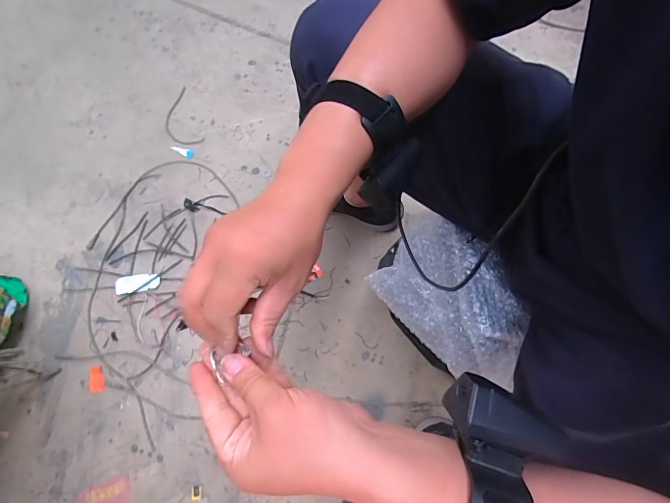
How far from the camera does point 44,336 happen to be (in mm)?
781

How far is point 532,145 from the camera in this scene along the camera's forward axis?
0.399m

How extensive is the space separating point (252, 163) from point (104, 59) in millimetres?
583

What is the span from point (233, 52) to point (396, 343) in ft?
2.734

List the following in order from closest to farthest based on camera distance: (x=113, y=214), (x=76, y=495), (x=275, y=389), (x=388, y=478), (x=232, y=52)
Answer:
(x=388, y=478)
(x=275, y=389)
(x=76, y=495)
(x=113, y=214)
(x=232, y=52)

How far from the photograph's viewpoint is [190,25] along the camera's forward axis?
3.406 ft

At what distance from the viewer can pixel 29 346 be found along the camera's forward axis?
2.467 ft

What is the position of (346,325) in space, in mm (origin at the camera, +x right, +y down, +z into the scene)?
(25, 156, 797)

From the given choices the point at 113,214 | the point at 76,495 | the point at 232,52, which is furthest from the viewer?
the point at 232,52

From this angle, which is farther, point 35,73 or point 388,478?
point 35,73

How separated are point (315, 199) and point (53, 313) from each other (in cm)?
80.2

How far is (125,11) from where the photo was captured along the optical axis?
1.066 meters

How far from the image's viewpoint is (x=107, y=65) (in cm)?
105.3

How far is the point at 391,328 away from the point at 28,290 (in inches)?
30.65

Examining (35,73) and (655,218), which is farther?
(35,73)

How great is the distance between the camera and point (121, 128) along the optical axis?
939 millimetres

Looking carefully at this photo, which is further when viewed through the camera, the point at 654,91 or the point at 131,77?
the point at 131,77

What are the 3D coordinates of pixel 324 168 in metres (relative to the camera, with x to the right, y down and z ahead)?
(-0.007, -0.059, 0.270)

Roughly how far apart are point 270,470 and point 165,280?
68.2 centimetres

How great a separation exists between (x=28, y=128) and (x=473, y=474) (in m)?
1.209

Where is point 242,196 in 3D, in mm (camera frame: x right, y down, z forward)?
(-212, -127, 869)

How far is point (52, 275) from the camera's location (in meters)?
0.829

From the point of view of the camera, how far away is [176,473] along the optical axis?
709 mm
